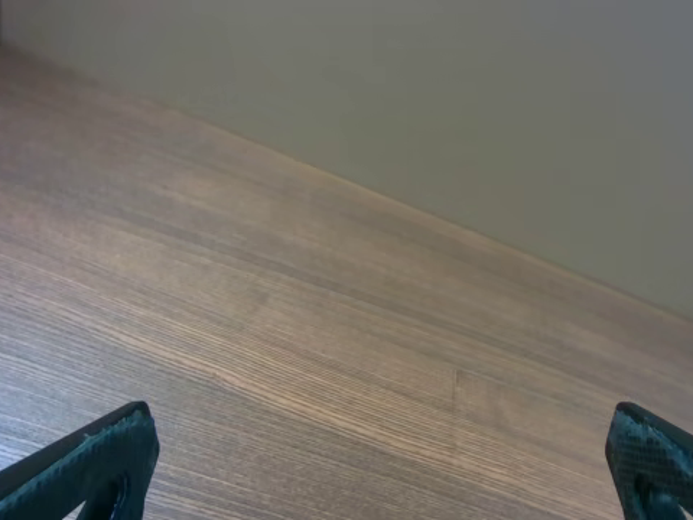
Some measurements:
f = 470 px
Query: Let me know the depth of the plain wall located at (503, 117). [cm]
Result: Its depth is about 53 centimetres.
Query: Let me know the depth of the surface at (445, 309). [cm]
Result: Its depth is about 44 centimetres.
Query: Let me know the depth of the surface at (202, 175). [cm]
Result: Its depth is about 50 centimetres.
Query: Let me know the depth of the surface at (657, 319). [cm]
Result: Its depth is about 58 centimetres.
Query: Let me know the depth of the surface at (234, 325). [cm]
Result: Its depth is about 34 centimetres.
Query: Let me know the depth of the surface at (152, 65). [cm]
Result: Its depth is about 60 centimetres.
